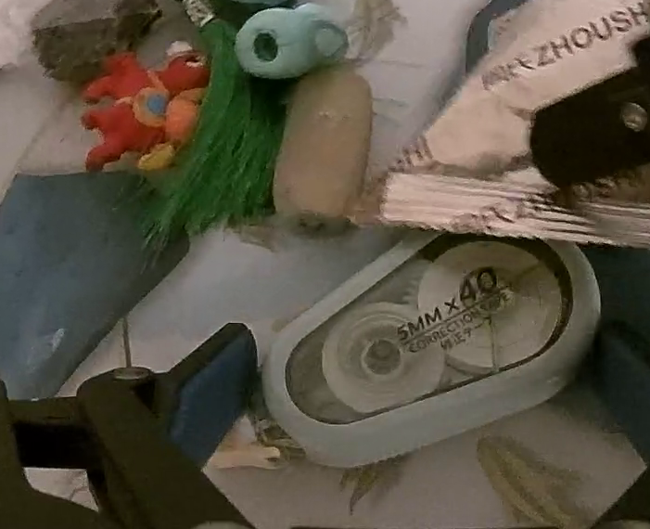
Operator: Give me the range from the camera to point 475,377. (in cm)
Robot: Approximately 13.6 centimetres
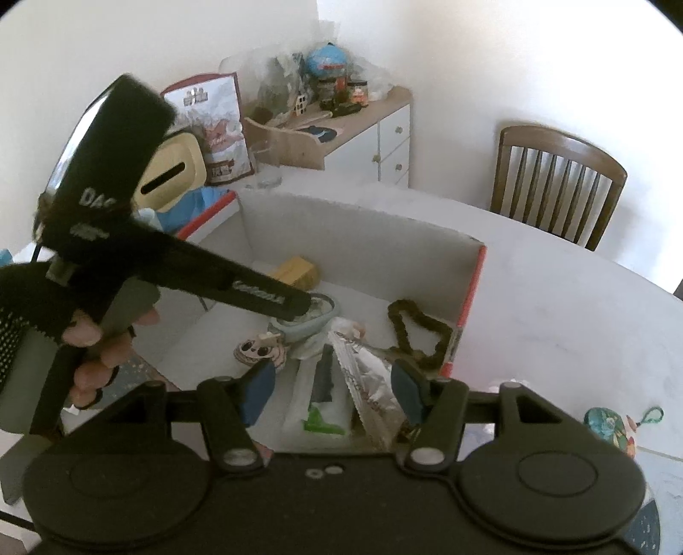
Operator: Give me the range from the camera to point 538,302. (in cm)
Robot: Approximately 32.4 centimetres
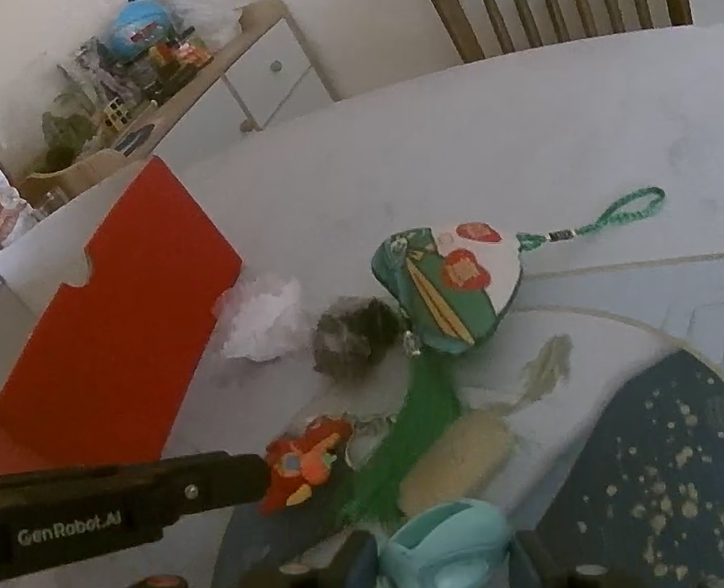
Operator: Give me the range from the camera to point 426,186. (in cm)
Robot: Approximately 39.3 centimetres
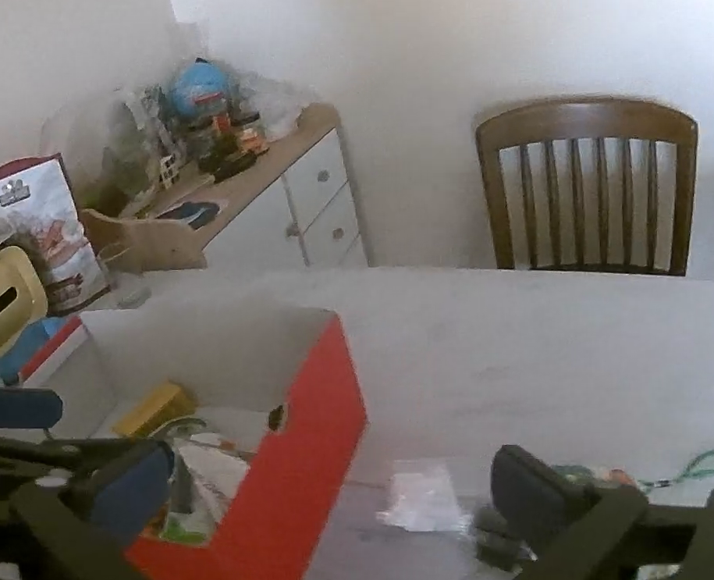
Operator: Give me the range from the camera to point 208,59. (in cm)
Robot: Approximately 128.2 centimetres
